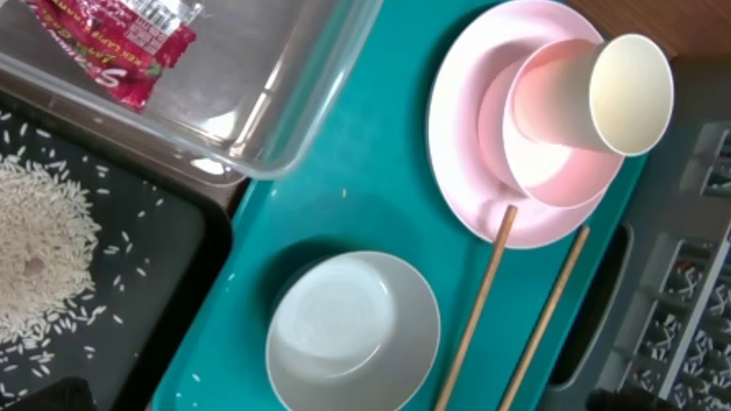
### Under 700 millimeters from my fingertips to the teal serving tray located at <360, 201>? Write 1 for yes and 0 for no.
1

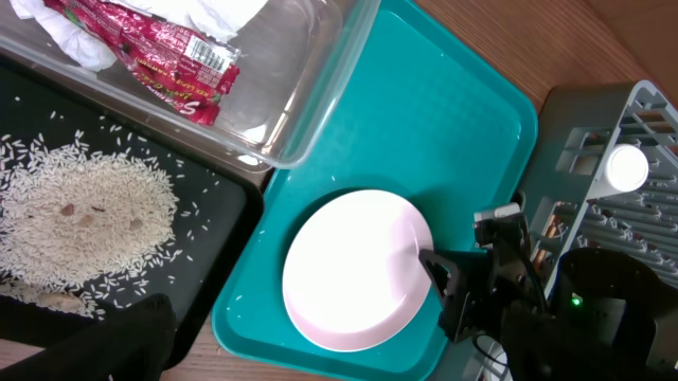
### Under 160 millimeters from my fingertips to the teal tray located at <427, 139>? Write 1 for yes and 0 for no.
0

